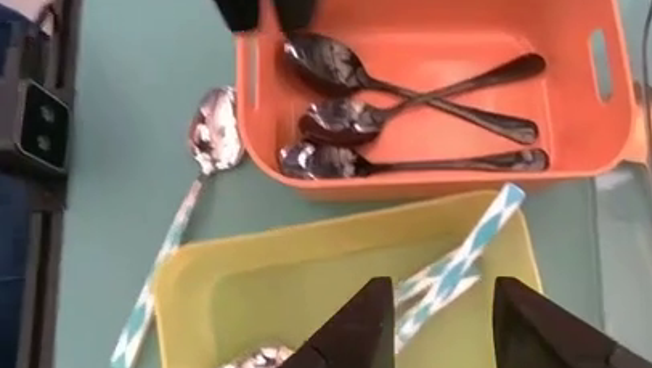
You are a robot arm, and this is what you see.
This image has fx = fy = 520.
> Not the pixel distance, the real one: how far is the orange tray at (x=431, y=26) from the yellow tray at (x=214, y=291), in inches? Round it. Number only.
9
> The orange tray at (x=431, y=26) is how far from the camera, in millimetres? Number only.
351
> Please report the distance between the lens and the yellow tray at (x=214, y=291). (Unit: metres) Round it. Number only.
0.31
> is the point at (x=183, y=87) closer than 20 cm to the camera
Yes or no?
no
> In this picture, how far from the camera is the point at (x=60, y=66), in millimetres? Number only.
362
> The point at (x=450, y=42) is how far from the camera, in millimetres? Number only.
354
